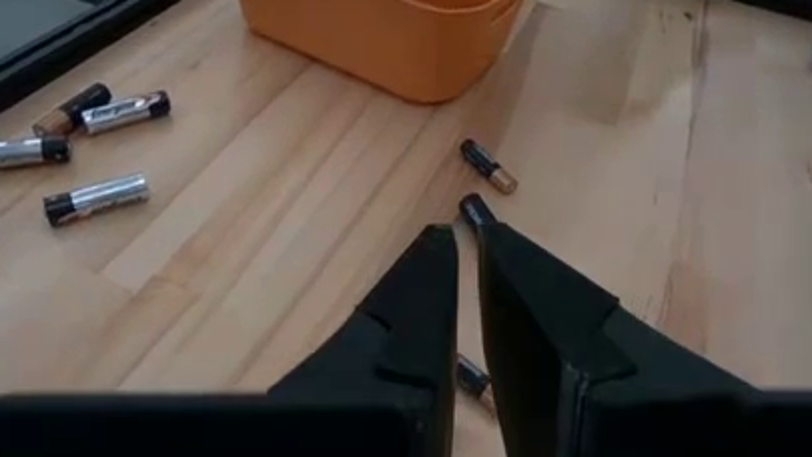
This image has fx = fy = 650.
Q1. Does the small orange plastic bin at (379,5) lie left or right of the jaws?
A1. left

Q2. What's the approach distance from the fingertips to the small orange plastic bin? [mm] A rough figure will do.
A2. 303

